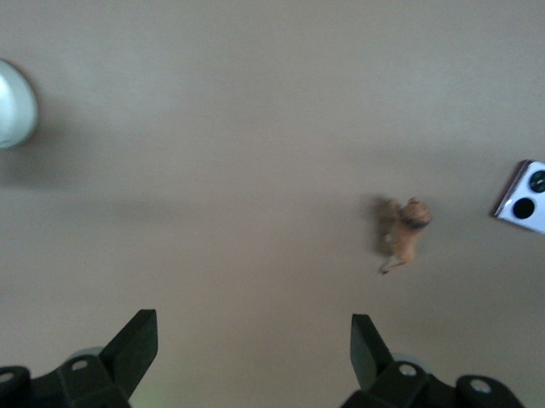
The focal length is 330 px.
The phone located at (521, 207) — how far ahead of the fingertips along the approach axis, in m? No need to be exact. 0.28 m
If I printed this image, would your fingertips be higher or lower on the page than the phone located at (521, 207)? Lower
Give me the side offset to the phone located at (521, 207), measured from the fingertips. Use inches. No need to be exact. Right 14 in
